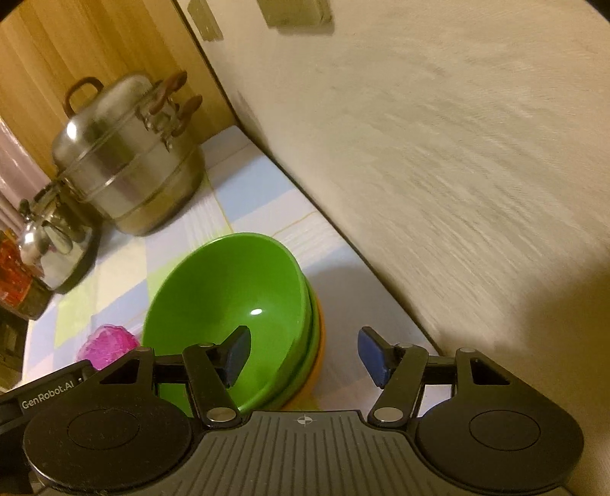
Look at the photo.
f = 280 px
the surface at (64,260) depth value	51.0 centimeters.
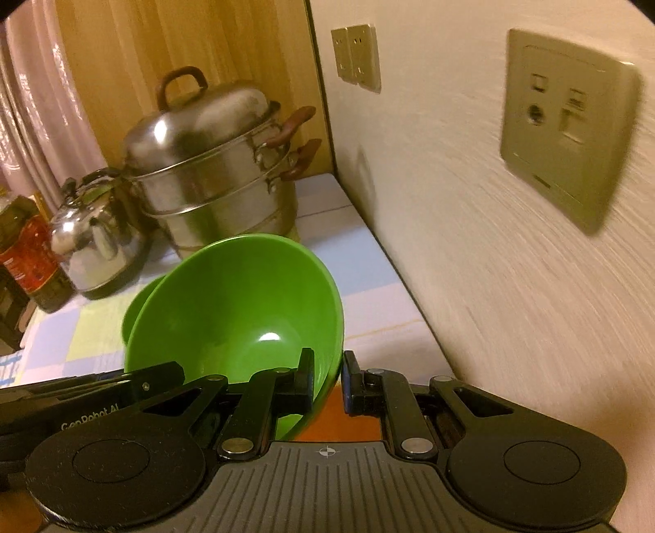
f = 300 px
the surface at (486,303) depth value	24.6 centimeters.
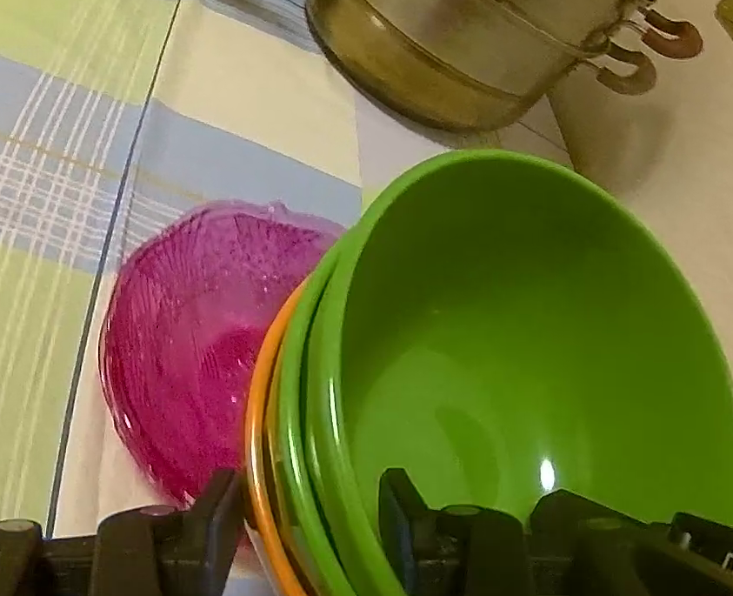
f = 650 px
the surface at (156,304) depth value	31.2 centimeters.
